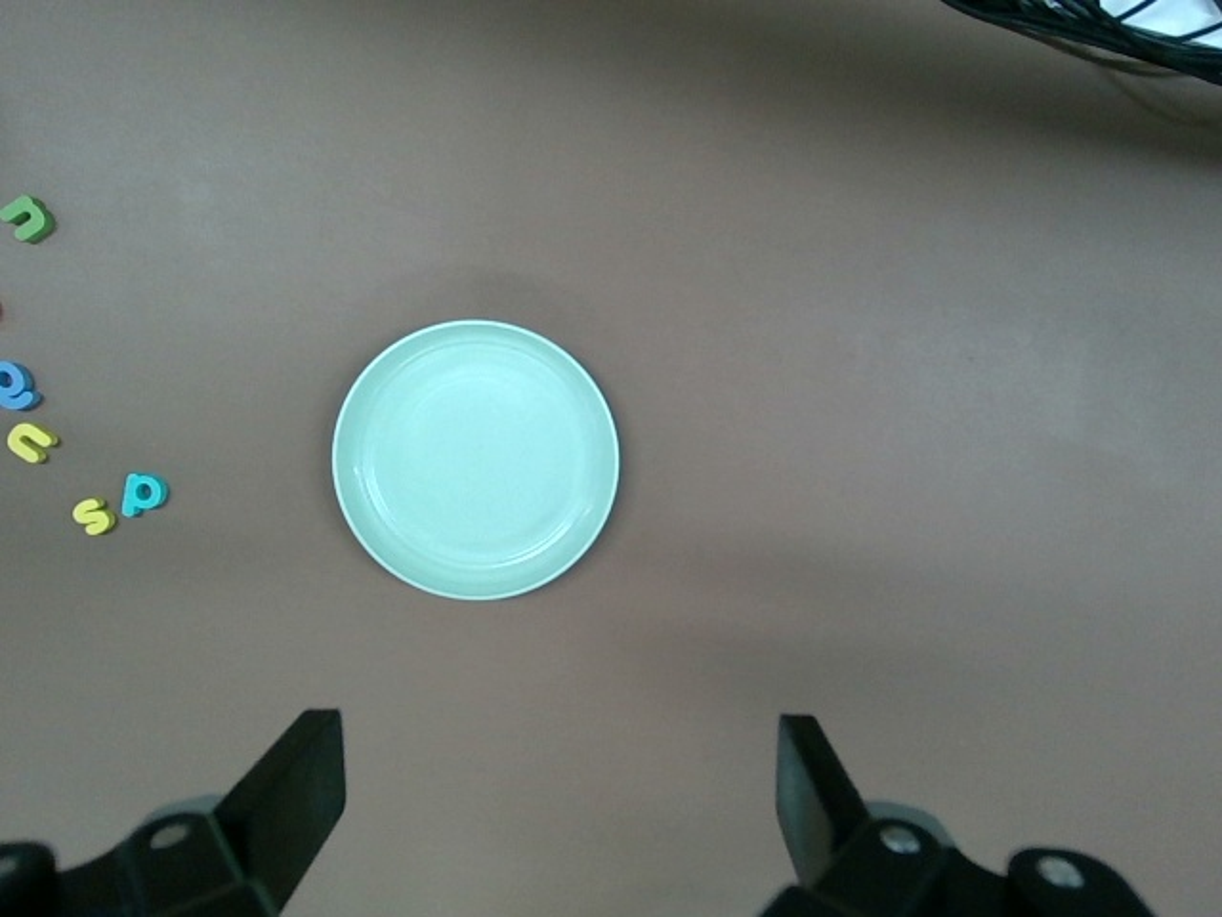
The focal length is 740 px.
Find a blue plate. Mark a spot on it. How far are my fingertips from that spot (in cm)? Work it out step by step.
Where the fingertips would meet: at (567, 730), depth ≈ 16.4 cm
Blue plate: at (478, 447), depth ≈ 53.8 cm
Ahead = object depth − fingertip depth = 53.8 − 16.4 = 37.4 cm
Right of the fingertips ≈ -8.9 cm
Down from the fingertips ≈ -7.0 cm
Distance = √(ahead² + right² + down²) = √(37.4² + (-8.9)² + (-7.0)²) = 39.1 cm
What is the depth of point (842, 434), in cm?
56.6
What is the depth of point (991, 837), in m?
0.62
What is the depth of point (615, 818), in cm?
59.0
